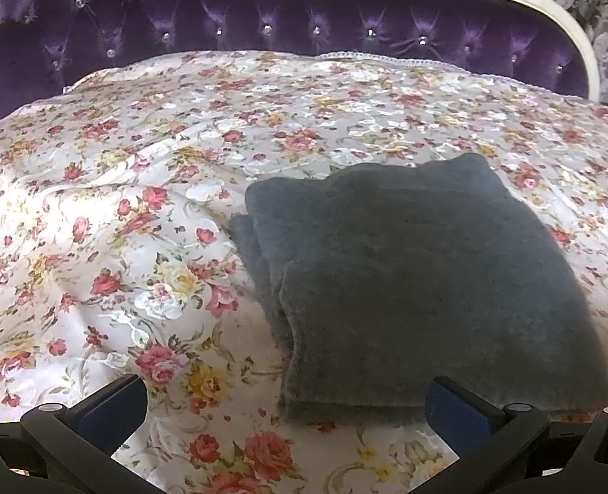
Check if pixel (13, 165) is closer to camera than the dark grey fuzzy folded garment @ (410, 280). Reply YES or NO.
NO.

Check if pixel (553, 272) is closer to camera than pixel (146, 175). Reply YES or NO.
YES.

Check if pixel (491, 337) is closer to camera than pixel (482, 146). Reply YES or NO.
YES.

